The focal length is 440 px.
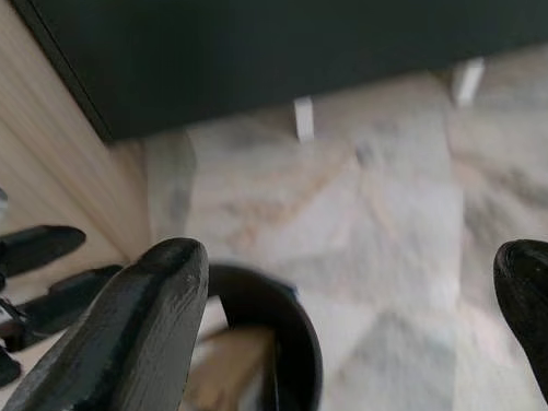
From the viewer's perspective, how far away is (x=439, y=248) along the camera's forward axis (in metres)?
0.88

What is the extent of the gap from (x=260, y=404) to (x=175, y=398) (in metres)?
0.58

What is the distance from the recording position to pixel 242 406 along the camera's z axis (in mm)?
543

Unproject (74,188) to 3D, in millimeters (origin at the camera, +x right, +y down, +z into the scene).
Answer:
(-281, -23, 633)

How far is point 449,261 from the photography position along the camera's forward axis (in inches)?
33.91

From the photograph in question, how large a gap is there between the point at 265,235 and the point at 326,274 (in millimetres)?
153

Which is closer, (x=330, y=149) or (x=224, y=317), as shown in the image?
(x=224, y=317)

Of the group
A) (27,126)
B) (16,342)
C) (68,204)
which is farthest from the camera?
(68,204)

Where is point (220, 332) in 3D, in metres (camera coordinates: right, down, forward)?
(-0.084, 0.201, 0.694)

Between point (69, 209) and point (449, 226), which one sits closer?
point (69, 209)

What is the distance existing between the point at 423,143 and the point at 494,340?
1.481ft

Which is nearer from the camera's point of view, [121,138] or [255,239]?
[121,138]

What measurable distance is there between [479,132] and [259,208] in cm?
53.4

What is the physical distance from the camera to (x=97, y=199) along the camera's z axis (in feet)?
2.30

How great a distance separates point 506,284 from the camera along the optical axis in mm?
93

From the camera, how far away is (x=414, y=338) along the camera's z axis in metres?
0.79

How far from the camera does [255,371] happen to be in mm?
582

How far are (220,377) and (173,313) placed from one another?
516 millimetres

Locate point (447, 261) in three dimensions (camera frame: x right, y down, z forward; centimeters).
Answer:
(34.4, 11.2, 86.2)

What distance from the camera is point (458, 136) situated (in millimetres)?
1007

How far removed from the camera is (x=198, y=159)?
3.378 feet

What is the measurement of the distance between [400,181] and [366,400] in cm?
46.0

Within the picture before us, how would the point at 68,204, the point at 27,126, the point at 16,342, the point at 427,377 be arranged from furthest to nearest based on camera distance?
the point at 427,377, the point at 68,204, the point at 27,126, the point at 16,342
